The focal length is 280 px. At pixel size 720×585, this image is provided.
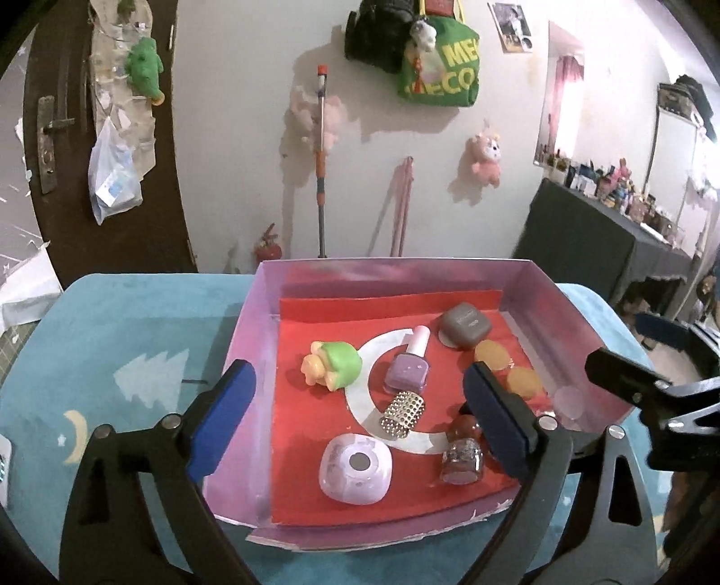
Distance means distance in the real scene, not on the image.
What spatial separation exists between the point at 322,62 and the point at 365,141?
394 millimetres

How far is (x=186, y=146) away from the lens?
3.140ft

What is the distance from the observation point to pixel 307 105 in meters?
0.896

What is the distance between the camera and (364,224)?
4.214 ft

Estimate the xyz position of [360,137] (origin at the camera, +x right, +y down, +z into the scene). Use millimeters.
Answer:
(11, -623, 1039)

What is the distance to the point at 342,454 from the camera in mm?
152

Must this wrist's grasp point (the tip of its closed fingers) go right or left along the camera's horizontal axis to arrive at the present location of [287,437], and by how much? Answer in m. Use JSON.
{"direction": "left", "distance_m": 0.052}

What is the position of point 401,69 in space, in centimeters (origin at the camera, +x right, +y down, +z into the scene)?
(16.2, -80.8, 78.9)

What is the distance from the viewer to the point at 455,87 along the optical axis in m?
0.793

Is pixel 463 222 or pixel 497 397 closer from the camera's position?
pixel 497 397

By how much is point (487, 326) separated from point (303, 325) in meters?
0.192

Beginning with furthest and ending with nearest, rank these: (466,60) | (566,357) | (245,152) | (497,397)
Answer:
(245,152)
(466,60)
(566,357)
(497,397)

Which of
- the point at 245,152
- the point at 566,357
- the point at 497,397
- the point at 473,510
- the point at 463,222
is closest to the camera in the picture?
the point at 497,397

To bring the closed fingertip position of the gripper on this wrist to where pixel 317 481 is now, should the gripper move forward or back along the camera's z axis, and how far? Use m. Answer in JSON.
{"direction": "forward", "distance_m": 0.025}

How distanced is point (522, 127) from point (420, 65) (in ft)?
2.125

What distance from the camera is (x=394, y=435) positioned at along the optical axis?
0.618 feet

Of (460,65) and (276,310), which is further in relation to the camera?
(460,65)

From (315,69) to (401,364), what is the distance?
113.4 cm

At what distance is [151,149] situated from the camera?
0.749 meters

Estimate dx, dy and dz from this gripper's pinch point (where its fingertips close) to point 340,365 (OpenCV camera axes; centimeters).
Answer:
(-1.3, 2.6, 7.8)

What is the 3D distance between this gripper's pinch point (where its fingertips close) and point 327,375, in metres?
0.088

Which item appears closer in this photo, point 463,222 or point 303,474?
point 303,474

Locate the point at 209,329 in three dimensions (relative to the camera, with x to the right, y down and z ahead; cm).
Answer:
(-15.9, 4.6, 26.7)

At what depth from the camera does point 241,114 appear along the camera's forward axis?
92.0 cm

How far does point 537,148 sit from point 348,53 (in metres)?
1.021

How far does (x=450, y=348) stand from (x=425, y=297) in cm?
6.2

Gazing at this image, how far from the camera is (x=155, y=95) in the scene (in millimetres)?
602
